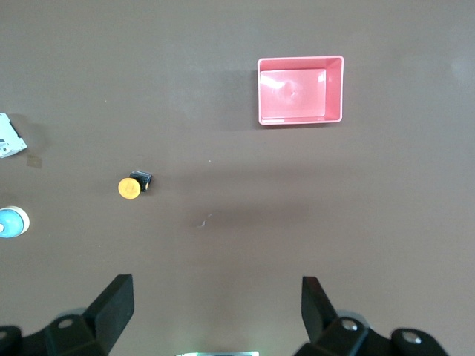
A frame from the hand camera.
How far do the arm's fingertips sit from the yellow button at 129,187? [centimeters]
I'd put it at 39.4 cm.

